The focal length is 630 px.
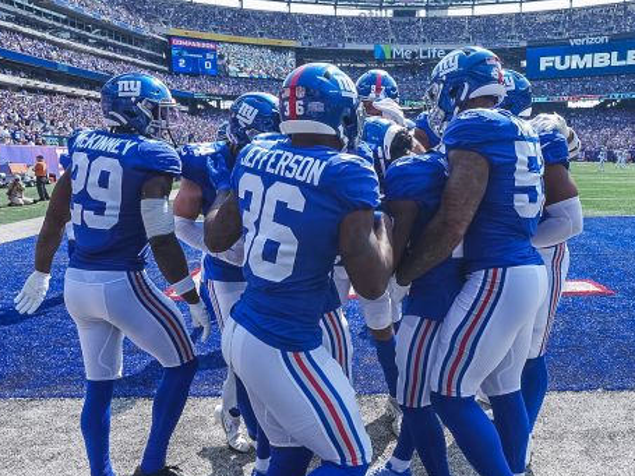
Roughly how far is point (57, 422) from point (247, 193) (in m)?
2.63

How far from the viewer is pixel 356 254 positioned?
2378 mm

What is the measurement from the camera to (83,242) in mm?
3401

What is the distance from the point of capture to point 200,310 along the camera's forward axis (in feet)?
16.2

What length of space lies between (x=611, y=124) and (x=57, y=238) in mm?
59593

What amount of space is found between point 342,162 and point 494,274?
99 centimetres

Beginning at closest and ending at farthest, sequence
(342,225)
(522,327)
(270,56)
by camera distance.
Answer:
(342,225) → (522,327) → (270,56)

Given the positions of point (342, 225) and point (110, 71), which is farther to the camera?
point (110, 71)

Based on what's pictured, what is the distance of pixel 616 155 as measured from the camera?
5042 centimetres

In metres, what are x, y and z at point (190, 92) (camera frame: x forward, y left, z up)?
(57.36, 11.10, 13.05)

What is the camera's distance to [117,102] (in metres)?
3.53

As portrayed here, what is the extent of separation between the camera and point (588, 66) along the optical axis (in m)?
56.4

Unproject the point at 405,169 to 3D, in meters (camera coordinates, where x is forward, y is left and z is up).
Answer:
(2.79, -0.40, 0.31)

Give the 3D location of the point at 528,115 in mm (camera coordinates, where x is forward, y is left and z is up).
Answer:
(4075, -1407, 814)

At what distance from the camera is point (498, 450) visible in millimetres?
2689

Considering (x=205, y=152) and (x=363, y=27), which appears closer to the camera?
(x=205, y=152)

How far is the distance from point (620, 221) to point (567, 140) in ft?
34.6

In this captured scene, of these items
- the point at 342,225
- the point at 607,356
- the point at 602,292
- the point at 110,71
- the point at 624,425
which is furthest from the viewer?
the point at 110,71

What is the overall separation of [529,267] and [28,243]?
1042 centimetres

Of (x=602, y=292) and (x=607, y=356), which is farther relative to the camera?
(x=602, y=292)

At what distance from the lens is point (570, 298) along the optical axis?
22.5 feet

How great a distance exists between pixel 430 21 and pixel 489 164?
65.8 m

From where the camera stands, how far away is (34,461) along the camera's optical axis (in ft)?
12.5
